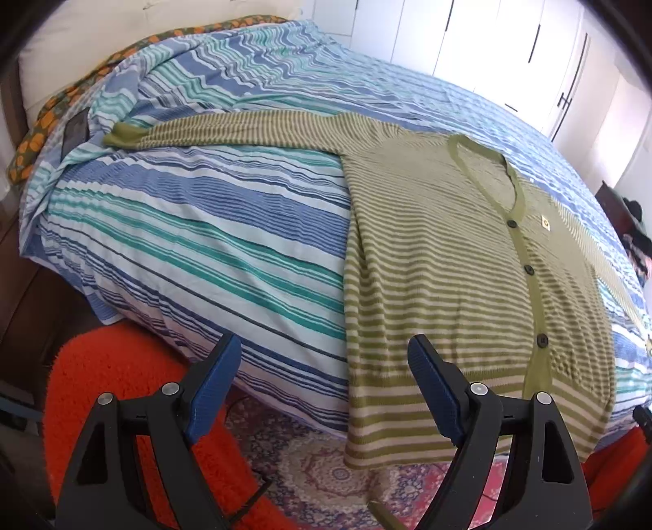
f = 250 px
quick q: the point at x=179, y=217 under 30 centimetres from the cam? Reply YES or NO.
YES

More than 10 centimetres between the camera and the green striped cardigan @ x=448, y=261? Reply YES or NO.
YES

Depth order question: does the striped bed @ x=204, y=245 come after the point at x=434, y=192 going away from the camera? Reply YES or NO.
NO

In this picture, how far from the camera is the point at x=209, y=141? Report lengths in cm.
30.6 centimetres

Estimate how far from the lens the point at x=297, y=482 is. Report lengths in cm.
41.7 centimetres

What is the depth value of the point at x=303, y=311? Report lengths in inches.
6.9 inches

